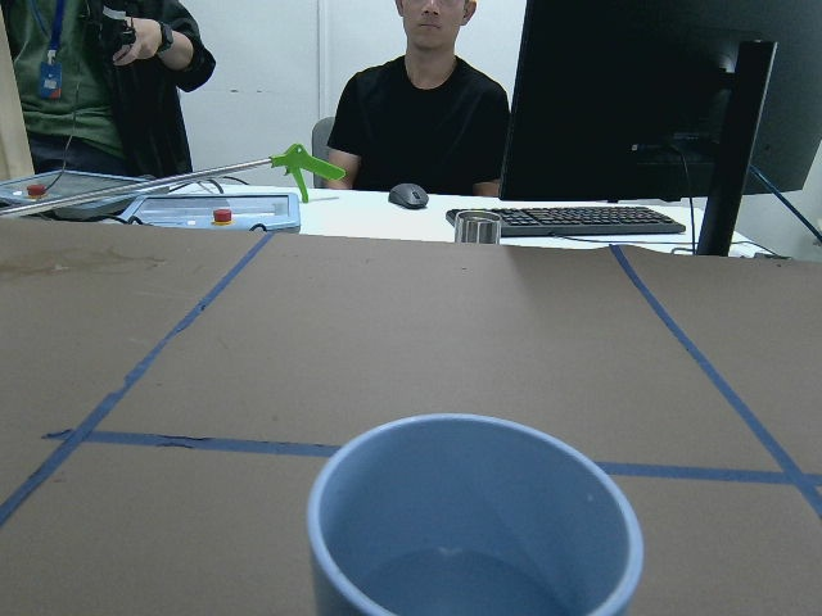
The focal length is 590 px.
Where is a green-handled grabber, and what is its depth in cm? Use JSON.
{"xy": [301, 166], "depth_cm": 122.9}
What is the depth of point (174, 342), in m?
0.442
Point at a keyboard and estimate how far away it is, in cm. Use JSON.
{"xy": [591, 220], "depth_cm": 115.4}
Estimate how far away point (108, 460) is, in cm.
31.5
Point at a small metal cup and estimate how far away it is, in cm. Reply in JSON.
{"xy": [478, 227], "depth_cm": 72.1}
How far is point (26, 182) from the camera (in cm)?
118.6
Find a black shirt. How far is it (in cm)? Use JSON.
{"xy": [432, 121], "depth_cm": 150.1}
